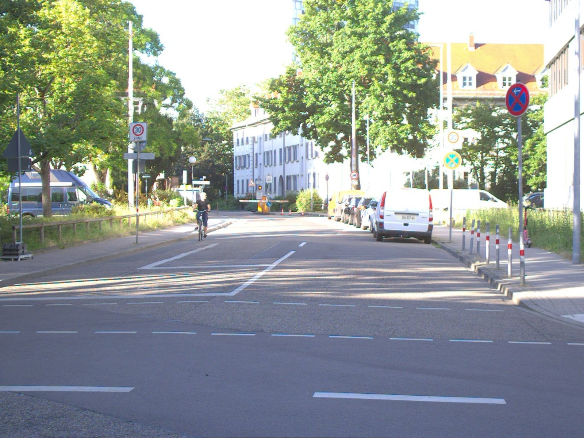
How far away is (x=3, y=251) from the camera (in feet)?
108

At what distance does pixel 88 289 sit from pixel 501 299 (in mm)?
7211

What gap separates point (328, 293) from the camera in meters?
20.5

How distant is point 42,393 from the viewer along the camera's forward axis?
9.91m

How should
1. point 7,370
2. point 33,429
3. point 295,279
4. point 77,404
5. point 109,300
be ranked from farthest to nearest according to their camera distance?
point 295,279 → point 109,300 → point 7,370 → point 77,404 → point 33,429

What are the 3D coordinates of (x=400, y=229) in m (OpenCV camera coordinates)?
(3.59, 0.35, 41.42)

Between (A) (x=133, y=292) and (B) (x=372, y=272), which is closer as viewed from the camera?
(A) (x=133, y=292)

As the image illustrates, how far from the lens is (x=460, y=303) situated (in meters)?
19.3

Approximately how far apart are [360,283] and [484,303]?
3728mm

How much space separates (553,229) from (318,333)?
2437 cm

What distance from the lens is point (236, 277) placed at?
24.0m

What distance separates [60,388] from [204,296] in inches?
368

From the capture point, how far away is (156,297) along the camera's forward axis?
19871 millimetres

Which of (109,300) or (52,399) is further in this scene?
(109,300)

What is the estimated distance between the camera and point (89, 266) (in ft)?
97.0

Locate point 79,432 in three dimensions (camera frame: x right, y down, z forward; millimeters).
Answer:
(-1403, 1400, 8254)

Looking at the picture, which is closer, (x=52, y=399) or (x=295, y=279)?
(x=52, y=399)

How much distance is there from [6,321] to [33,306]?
237 cm

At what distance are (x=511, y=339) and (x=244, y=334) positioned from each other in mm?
3065

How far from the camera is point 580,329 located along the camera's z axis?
624 inches

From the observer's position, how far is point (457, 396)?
9.99 m

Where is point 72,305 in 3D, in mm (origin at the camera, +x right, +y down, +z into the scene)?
(-3272, 1277, 18659)

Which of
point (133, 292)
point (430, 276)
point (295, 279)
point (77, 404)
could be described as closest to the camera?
point (77, 404)
